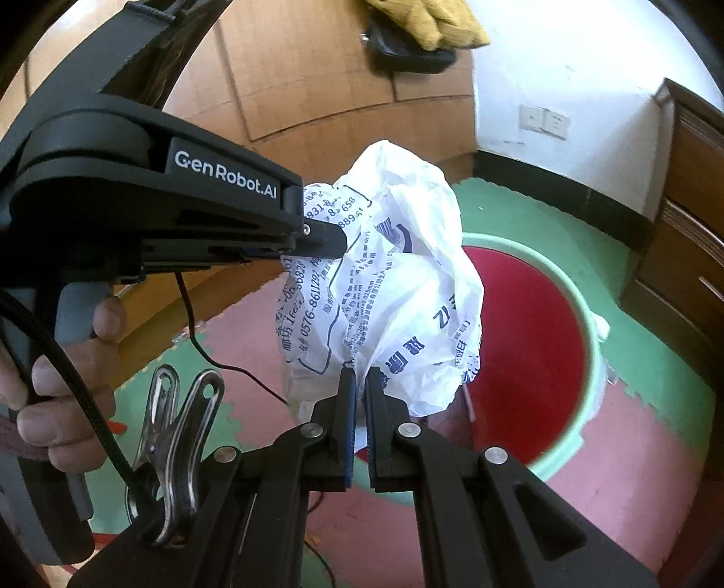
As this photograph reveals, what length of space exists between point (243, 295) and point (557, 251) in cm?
83.4

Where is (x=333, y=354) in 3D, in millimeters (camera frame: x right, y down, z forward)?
(-14, 24, 132)

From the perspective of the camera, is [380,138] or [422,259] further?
[380,138]

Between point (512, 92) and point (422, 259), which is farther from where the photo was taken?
point (512, 92)

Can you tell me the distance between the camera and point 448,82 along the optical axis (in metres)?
0.62

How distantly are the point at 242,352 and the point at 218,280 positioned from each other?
0.603 ft

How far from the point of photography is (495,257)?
0.25 meters

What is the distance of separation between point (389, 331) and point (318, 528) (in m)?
0.37

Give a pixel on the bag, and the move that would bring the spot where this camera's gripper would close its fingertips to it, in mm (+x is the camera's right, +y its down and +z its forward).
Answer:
(398, 290), offset (16, -43, 2)

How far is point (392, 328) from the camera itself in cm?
12.7

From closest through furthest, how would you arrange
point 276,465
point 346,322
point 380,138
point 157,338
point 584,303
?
point 276,465, point 346,322, point 584,303, point 157,338, point 380,138

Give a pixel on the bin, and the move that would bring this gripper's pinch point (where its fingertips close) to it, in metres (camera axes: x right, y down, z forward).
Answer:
(584, 312), offset (0.175, -0.029, 0.040)

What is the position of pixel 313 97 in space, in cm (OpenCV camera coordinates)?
(-10.2, -43.0, 46.1)

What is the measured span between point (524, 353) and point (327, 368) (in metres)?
0.22

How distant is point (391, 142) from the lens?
64.7 cm

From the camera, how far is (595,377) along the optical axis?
136 millimetres

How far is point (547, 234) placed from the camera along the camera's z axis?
2.149 feet

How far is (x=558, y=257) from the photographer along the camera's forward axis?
58.4 cm

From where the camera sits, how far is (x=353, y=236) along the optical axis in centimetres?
13.7
